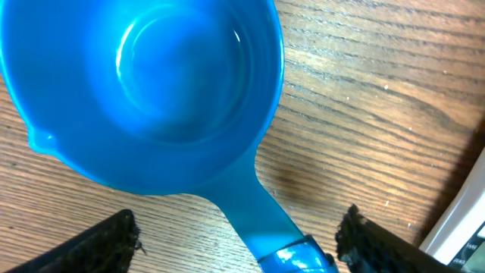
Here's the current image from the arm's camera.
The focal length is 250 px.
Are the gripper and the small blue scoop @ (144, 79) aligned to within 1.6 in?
No.
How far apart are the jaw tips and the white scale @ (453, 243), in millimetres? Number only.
113
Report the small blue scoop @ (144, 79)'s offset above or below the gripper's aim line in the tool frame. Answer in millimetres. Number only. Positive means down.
-45
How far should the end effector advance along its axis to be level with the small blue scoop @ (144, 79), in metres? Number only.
0.048
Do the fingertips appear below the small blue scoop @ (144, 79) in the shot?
Yes.
